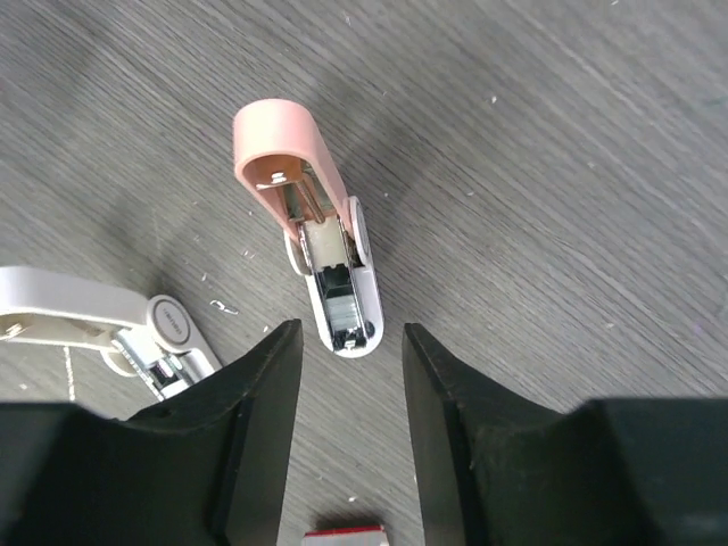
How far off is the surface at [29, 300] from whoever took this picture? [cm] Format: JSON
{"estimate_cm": 13.1}

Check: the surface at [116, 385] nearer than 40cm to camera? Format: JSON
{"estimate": true}

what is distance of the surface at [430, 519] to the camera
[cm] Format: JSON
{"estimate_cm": 10.0}

